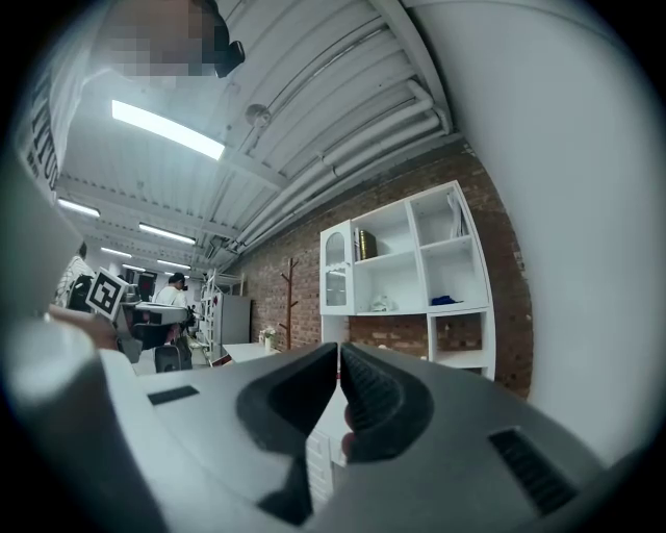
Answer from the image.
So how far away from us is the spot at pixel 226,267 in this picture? Its depth is about 4.45 meters.
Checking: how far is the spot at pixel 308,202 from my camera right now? I'd say 1.81 meters.
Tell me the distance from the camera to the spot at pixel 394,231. Roughly 1.11 meters.
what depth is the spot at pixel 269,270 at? It's roughly 2.49 meters from the lens.
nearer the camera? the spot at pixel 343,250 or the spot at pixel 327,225 The spot at pixel 343,250 sits closer.
